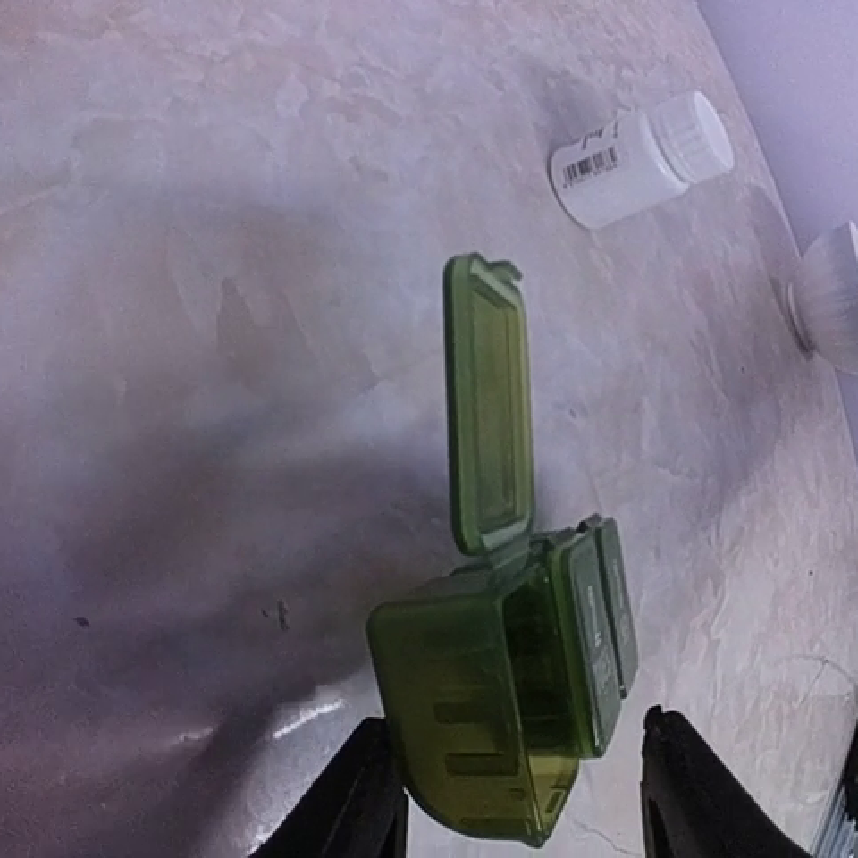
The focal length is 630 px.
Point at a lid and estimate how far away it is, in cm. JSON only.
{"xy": [487, 340], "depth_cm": 9.7}
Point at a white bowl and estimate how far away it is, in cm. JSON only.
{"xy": [837, 308], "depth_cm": 38.9}
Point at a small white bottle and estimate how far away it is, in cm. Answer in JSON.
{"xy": [633, 165], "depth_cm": 19.0}
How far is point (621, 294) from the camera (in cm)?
23.0
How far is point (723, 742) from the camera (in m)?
0.228
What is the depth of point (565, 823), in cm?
15.0
